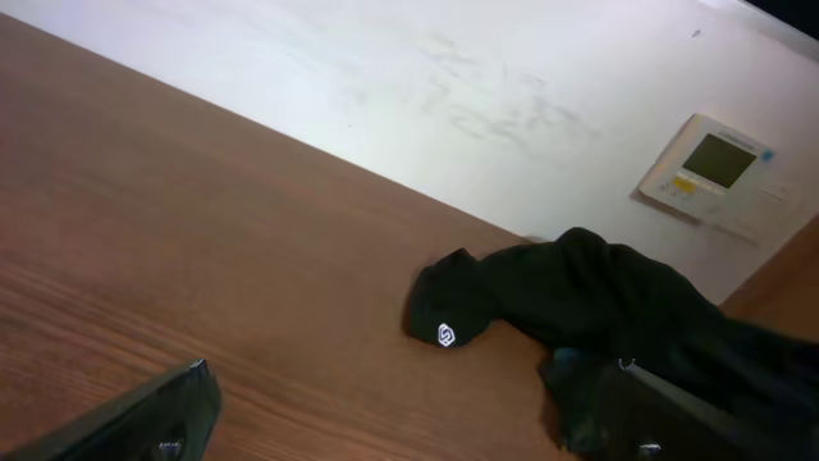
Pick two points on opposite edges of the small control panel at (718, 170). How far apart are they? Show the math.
True span ≈ 13.2 cm
Opposite edges: (697, 217), (737, 132)
Span in pixels = √((737 - 697)² + (217 - 132)²) = 94 px
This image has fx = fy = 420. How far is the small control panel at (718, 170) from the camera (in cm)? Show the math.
Depth = focal length × true span / span in pixels = 420 × 13.2 / 94 = 59.0 cm
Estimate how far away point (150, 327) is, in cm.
26.8
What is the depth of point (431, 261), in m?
0.48
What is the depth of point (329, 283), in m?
0.38
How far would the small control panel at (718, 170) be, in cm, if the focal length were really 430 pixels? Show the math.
Depth = focal length × true span / span in pixels = 430 × 13.2 / 94 = 60.4 cm
